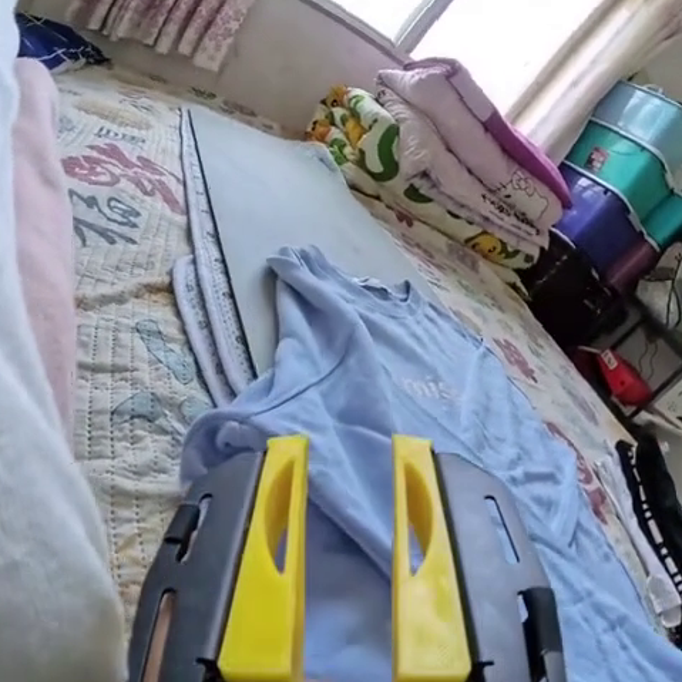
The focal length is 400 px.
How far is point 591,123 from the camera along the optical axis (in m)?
1.982

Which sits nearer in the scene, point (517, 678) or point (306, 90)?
point (517, 678)

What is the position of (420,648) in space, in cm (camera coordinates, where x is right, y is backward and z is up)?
(1.4, -5.4, -5.2)

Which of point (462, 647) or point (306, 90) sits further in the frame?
point (306, 90)

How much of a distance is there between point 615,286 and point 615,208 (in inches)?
19.89

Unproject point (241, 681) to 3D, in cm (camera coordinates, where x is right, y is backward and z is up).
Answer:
(-1.7, -4.9, -5.6)

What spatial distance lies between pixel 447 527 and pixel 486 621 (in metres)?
0.024

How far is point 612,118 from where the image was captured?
1851 mm

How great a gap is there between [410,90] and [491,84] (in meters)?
1.387

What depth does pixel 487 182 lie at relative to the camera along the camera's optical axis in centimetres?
148.1

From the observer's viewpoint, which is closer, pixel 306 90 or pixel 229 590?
pixel 229 590

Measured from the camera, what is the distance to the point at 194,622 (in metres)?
0.058

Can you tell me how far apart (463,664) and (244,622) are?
0.040 meters

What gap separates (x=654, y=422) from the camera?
188.7 cm

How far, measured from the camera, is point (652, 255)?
1.992 meters

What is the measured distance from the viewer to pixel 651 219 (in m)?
1.978

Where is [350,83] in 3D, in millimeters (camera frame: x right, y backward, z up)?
(43, -1823, 1297)

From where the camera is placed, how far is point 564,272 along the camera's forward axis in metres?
2.032

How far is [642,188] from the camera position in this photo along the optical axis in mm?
1849

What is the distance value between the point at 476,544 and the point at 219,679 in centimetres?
5.9

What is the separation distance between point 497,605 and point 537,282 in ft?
7.391
